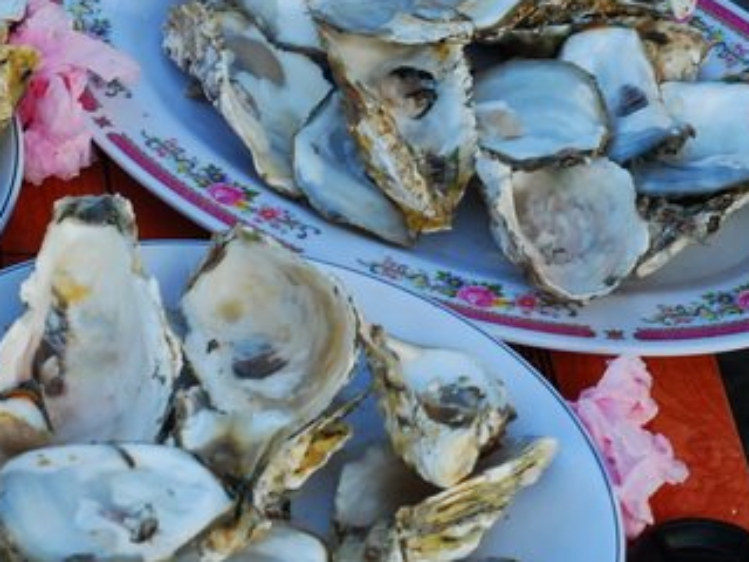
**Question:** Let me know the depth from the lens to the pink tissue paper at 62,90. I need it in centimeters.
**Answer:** 117.9 centimetres

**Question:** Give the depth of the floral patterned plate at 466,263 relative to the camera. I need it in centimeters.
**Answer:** 116.0 centimetres

